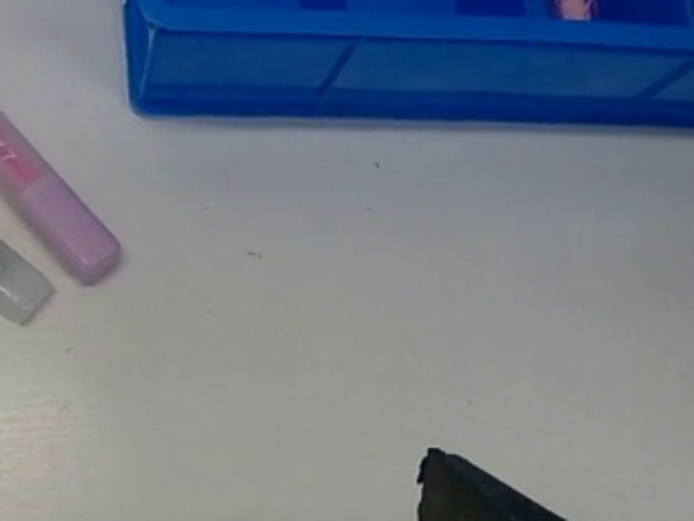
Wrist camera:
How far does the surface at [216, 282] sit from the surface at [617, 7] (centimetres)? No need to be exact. 27 cm
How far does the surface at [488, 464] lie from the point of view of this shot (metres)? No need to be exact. 0.41 m
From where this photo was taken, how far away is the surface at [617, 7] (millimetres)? 500 mm
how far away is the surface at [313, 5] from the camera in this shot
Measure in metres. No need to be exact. 0.44 m
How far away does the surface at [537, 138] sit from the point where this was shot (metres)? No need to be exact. 0.47 m
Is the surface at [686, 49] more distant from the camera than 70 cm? Nope
